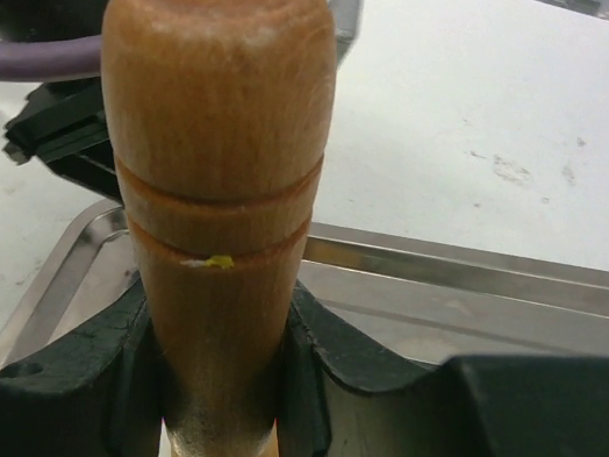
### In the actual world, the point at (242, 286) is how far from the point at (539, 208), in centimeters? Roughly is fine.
27 cm.

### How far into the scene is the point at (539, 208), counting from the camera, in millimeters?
307 mm.

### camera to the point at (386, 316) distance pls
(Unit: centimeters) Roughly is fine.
26 cm.

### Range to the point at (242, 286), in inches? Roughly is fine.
3 in.

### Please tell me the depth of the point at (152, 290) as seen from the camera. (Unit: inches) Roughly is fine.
3 in.

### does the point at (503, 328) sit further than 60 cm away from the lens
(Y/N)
N.

